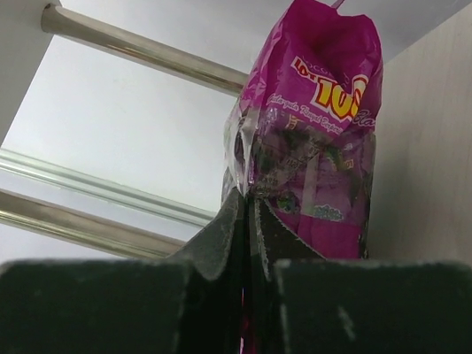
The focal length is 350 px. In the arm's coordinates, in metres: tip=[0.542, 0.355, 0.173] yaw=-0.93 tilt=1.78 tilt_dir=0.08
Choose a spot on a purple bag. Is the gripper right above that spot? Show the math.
Purple bag: at (299, 141)
Going straight down, the gripper lands at: (340, 227)
Error right in the picture ≈ 0.031 m (measured parallel to the ground, though from here the point appears left of the landing spot)
Error up in the picture ≈ -0.008 m (measured parallel to the ground, though from here the point appears above the landing spot)
Picture right, in the arm's axes = (cos(yaw), sin(yaw)) = (cos(-0.93), sin(-0.93)) = (0.598, -0.802)
Picture up, in the arm's axes = (-sin(yaw), cos(yaw)) = (0.802, 0.598)
Move = error right × picture right + error up × picture up = 0.031 × (0.598, -0.802) + (-0.008) × (0.802, 0.598) = (0.012, -0.030) m
Goal = tip + move = (0.542, 0.355) + (0.012, -0.030) = (0.554, 0.325) m
Length of the move = √(0.012² + (-0.030)²) = 0.032 m
Lined up (within 0.02 m)? 0.032 ≥ 0.02, so no
